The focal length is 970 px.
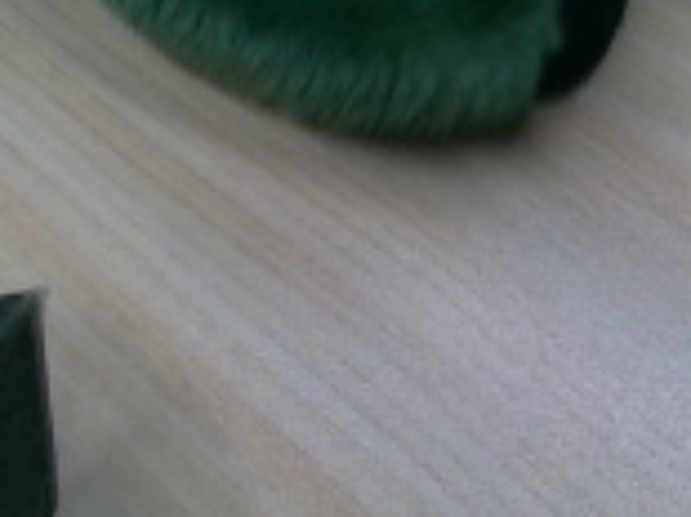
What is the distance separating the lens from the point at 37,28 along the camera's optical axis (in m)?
0.130

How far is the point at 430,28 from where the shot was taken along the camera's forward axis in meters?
0.109

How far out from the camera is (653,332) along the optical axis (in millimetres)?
105

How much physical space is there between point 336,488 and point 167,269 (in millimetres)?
32

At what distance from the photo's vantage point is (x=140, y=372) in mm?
107

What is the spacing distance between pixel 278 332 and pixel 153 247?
1.9 cm

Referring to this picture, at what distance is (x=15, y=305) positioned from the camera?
0.078 metres

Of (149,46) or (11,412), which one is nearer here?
(11,412)

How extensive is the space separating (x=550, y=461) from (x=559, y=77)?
44mm

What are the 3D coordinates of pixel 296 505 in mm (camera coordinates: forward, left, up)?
(100, 5, -25)

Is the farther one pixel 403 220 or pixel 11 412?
pixel 403 220

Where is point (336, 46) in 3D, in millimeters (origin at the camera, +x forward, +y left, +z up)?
(112, 1, 24)

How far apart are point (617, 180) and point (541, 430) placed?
33 mm

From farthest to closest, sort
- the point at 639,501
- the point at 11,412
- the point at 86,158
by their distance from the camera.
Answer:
the point at 86,158
the point at 639,501
the point at 11,412

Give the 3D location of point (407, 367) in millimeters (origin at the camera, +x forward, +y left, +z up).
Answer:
(105, -7, -12)

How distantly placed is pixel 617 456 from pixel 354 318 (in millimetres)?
32

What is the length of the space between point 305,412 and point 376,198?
27mm

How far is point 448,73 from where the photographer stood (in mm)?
109

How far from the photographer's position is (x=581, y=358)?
0.104 metres

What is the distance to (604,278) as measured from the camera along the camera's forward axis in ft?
0.356

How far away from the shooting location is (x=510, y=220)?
0.112 meters

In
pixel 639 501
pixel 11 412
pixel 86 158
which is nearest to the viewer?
pixel 11 412
